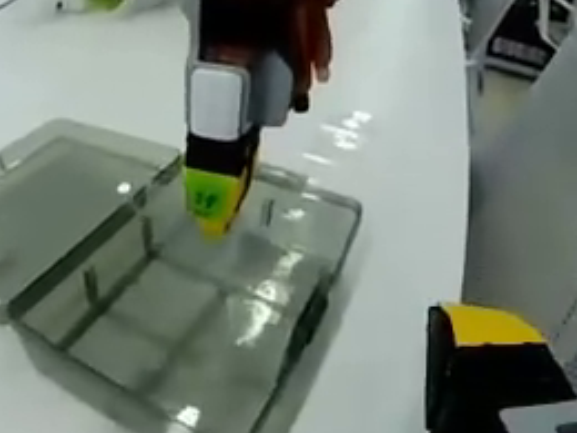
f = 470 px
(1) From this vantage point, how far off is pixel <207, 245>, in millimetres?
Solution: 289 millimetres
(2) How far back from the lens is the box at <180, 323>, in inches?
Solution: 9.5 inches
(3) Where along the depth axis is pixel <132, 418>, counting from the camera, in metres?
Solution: 0.194 metres
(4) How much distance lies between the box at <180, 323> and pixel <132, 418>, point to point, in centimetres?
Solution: 6.2 centimetres
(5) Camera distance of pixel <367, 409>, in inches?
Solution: 8.7 inches
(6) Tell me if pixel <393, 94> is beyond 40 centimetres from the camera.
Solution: yes
